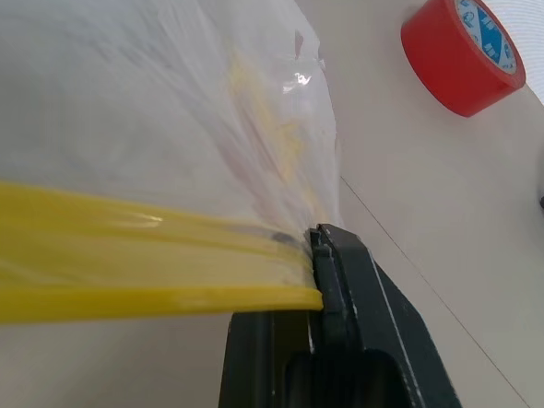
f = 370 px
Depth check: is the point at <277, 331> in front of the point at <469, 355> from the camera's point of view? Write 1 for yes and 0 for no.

1

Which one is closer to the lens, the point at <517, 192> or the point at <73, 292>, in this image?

point at <73, 292>

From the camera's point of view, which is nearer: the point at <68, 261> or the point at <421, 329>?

point at <421, 329>

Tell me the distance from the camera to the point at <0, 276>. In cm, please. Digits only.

7.9

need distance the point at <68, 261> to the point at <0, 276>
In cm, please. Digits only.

1.4

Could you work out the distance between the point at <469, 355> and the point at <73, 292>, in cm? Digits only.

20.7

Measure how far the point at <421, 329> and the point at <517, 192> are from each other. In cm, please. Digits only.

32.3

